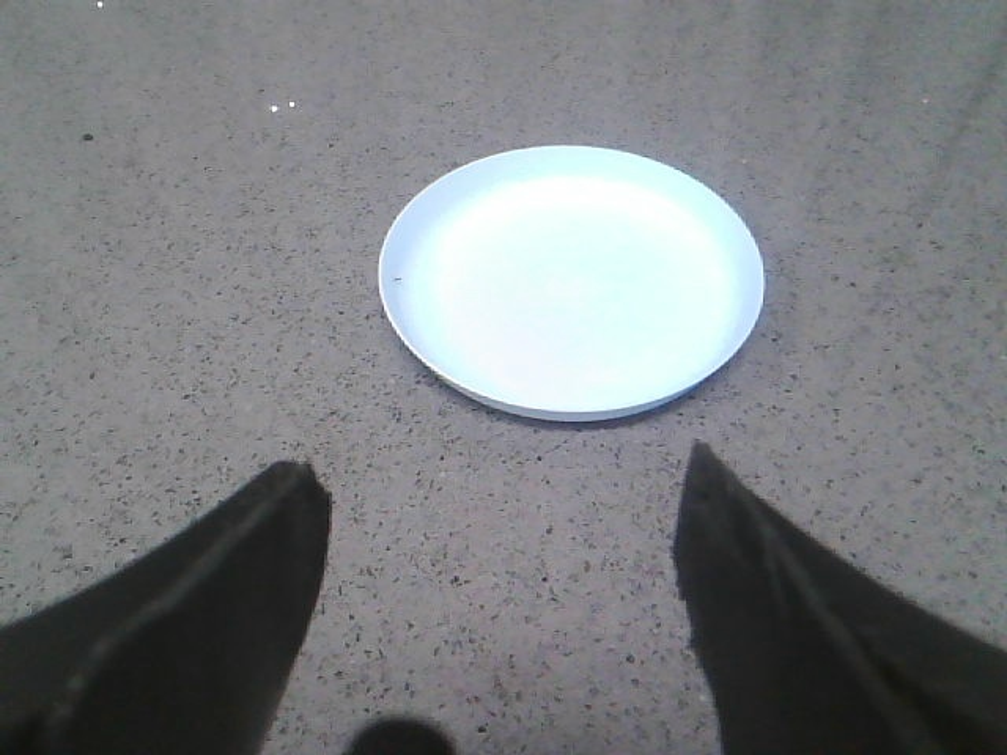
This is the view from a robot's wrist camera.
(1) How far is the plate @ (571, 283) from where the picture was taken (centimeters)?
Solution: approx. 39.0 cm
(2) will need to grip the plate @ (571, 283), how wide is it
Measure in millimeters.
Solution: approx. 180 mm
